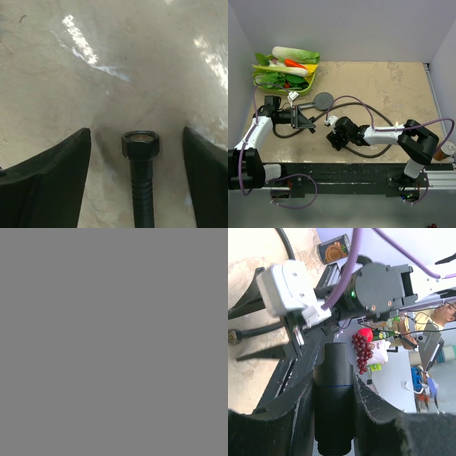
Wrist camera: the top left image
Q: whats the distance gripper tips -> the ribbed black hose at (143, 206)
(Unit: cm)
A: 4.8 centimeters
